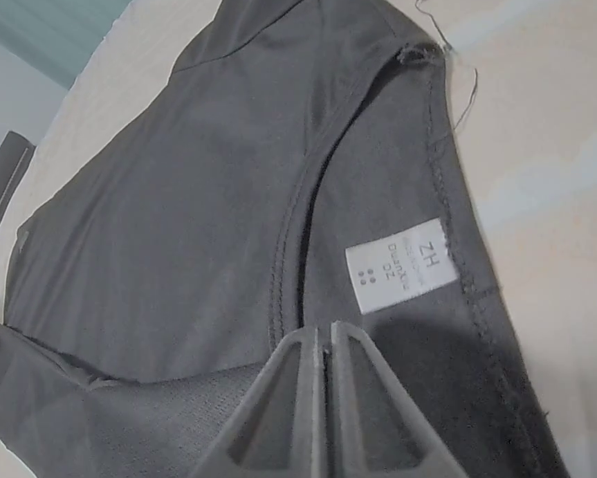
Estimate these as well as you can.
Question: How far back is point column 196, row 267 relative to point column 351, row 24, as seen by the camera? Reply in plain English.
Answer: 0.033 metres farther.

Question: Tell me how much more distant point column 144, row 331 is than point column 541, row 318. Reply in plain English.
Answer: 0.112 metres behind.

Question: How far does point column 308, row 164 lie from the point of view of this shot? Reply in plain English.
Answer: The camera is 0.154 metres from point column 308, row 164.

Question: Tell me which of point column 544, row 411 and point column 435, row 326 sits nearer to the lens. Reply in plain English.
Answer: Point column 544, row 411 is closer to the camera.

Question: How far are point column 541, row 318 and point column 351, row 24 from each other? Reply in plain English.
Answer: Estimated: 0.149 metres.

